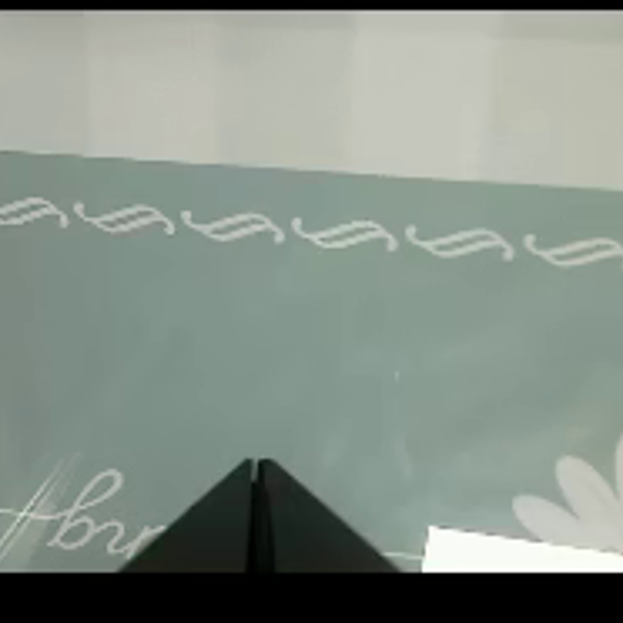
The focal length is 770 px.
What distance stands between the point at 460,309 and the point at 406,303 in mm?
17

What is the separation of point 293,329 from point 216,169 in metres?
0.06

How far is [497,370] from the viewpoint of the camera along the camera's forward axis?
0.26 m

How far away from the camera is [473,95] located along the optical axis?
23.3 cm

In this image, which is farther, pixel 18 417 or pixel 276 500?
pixel 18 417

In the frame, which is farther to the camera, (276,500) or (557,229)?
(557,229)

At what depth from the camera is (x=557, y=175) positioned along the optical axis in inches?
9.40

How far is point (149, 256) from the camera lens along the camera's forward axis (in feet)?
0.84

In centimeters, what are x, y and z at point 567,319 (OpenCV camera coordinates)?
(8.1, 0.3, 25.2)

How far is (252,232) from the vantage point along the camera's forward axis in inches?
9.87

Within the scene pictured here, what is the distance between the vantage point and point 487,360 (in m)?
0.26

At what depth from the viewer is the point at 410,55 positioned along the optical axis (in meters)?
0.23

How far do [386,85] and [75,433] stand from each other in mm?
164

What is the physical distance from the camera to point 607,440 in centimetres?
26.4

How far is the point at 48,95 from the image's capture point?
240mm

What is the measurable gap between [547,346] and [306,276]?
81 millimetres

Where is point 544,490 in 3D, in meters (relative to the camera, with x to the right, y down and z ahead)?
(0.080, 0.062, 0.272)

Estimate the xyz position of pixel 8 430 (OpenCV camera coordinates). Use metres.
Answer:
(-0.114, 0.045, 0.281)

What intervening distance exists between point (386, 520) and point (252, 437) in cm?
5.8

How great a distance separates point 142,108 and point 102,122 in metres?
0.01

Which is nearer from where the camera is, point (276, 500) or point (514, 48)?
point (276, 500)
